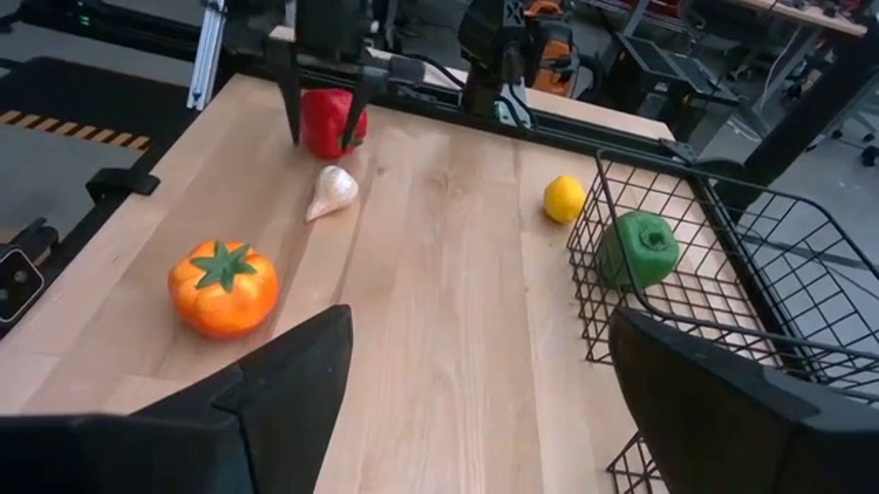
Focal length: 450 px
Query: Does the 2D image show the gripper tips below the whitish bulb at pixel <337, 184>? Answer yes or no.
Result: Yes.
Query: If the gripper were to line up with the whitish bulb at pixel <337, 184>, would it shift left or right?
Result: Easy: left.
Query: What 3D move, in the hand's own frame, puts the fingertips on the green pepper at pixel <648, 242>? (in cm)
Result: It's 20.8 cm right, 10.1 cm down and 34.6 cm forward in the gripper's frame.
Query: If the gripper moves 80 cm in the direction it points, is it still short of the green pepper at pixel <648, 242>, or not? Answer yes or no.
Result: No.
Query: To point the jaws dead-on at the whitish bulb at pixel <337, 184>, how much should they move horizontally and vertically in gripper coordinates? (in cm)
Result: You'd move 12.2 cm left and 4.4 cm down.
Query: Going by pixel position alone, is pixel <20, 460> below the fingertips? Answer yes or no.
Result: Yes.
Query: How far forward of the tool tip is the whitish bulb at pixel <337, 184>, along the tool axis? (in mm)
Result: Roughly 367 mm.
